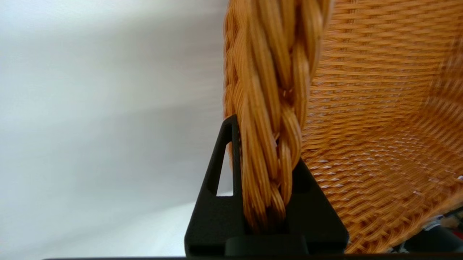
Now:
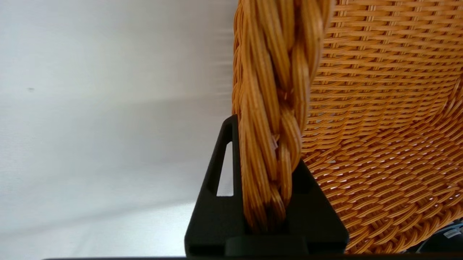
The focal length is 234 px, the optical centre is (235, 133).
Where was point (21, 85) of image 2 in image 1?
out of view
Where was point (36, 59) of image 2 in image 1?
out of view
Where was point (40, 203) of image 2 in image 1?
out of view
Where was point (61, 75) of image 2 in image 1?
out of view
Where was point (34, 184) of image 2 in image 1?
out of view
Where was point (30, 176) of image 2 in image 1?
out of view
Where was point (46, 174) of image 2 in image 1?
out of view
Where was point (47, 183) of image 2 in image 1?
out of view
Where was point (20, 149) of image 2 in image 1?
out of view
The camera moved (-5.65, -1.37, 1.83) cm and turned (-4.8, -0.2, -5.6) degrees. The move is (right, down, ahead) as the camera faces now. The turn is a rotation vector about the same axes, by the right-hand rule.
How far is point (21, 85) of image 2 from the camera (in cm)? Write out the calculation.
In image 1: out of view, so can't triangulate
Estimated depth ≈ 13.0 cm
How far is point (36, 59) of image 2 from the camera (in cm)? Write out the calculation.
In image 1: out of view, so can't triangulate
Estimated depth ≈ 12.6 cm
